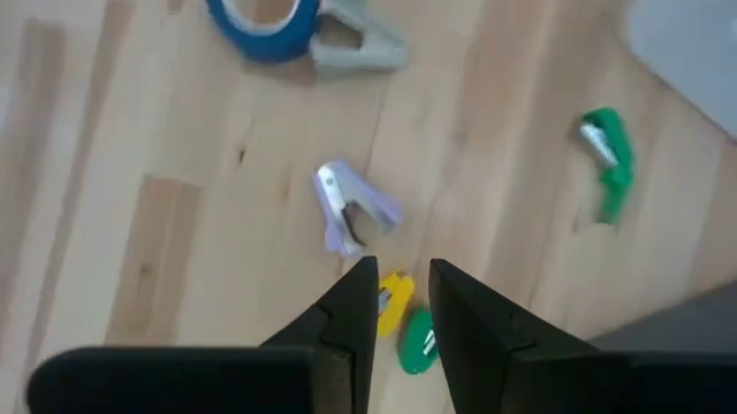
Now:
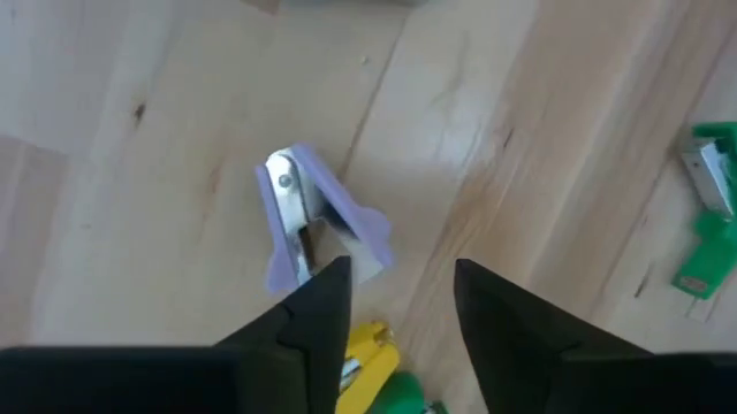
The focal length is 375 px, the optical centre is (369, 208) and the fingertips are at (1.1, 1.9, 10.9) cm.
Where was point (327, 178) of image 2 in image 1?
[355, 176]
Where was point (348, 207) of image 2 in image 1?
[370, 195]
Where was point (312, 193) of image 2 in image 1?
[346, 189]
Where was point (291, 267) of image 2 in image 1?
[339, 234]
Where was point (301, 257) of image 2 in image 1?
[345, 227]
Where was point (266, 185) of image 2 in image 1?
[319, 185]
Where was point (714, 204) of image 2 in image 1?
[603, 160]
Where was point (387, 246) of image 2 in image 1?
[398, 214]
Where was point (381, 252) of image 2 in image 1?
[395, 217]
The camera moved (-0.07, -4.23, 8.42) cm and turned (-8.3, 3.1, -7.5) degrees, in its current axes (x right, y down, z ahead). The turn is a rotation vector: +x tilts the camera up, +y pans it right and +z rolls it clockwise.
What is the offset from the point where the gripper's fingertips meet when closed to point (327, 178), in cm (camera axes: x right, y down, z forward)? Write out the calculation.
Same point in image 1: (355, 176)
Lens distortion: small
With the camera's turn undone = (355, 176) rotated by (8.3, -3.1, 7.5) degrees = (342, 117)
Shift in y = 117 - 178 = -61 px
Pixels from centre = 117 - 208 = -91 px
Depth = (focal length × move down - pixels from centre × move ahead) / shift = (375 × (-4.23) - (-91) × 8.42) / (-61) = (-1586.25 - (-766.22)) / (-61) = -820.03 / (-61) = 13.4 cm
Right of the camera = (x - centre x) × depth / focal length = (327 - 369) × 13.4 / 375 = -1.5 cm
Down from the camera = (y - centre y) × depth / focal length = (178 - 208) × 13.4 / 375 = -1.1 cm
From the fingertips = (right, down, depth) - fingertips = (-1.5, -1.1, 13.4) - (1.1, 1.9, 10.9) = (-2.6, -3.0, 2.5) cm
Between the fingers? no
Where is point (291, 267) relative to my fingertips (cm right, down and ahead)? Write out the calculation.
Same point in image 1: (339, 234)
Lens distortion: small
With the camera's turn undone = (339, 234) rotated by (8.3, -3.1, 7.5) degrees = (319, 174)
Shift in y = 174 - 267 = -93 px
Pixels from centre = 174 - 208 = -34 px
Depth = (focal length × move down - pixels from centre × move ahead) / shift = (375 × (-4.23) - (-34) × 8.42) / (-93) = (-1586.25 - (-286.28)) / (-93) = -1299.97 / (-93) = 14.0 cm
Right of the camera = (x - centre x) × depth / focal length = (291 - 369) × 14.0 / 375 = -2.9 cm
Down from the camera = (y - centre y) × depth / focal length = (267 - 208) × 14.0 / 375 = 2.2 cm
From the fingertips = (right, down, depth) - fingertips = (-2.9, 2.2, 14.0) - (1.1, 1.9, 10.9) = (-4.0, 0.3, 3.1) cm
Between the fingers? no
